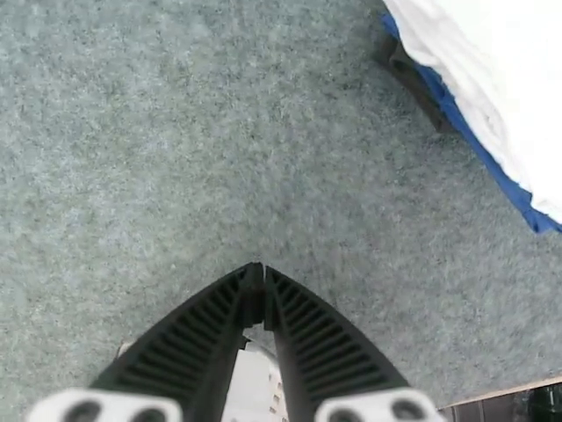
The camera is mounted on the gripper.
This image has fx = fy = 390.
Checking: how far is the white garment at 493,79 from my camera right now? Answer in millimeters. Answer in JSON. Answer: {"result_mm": 158}
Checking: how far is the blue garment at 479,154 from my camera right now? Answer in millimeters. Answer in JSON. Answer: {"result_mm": 189}
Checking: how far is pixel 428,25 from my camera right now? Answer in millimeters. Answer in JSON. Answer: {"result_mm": 168}
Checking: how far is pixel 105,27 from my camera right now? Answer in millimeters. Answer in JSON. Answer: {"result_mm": 201}
